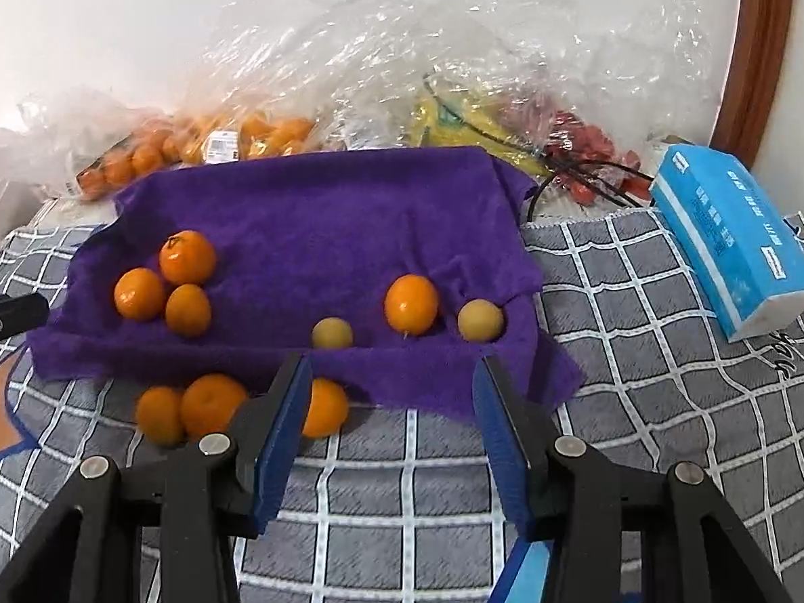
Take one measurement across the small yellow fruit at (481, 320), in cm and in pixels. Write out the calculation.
Real span ≈ 2.7 cm
Edges: (457, 320), (504, 320)
Span in the image = 504 − 457 = 47 px
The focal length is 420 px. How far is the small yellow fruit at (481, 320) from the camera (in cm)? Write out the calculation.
Depth = focal length × real span ÷ span in the image = 420 × 2.7 ÷ 47 = 24.1 cm
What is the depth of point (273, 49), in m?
0.384
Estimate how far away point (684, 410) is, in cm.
18.2
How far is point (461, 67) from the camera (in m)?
0.345
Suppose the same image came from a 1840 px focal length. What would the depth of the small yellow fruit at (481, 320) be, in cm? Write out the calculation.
Depth = focal length × real span ÷ span in the image = 1840 × 2.7 ÷ 47 = 105.7 cm
